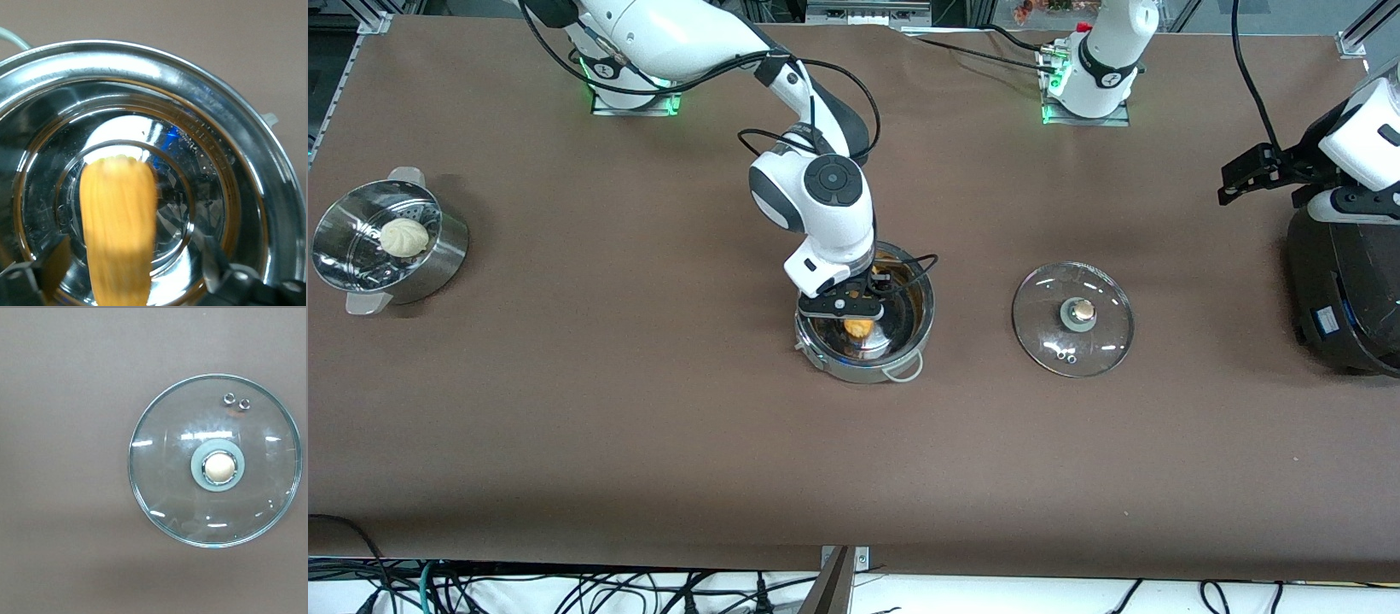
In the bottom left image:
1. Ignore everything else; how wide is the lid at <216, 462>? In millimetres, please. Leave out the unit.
236
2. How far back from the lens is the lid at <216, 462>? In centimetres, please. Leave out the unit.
53.5
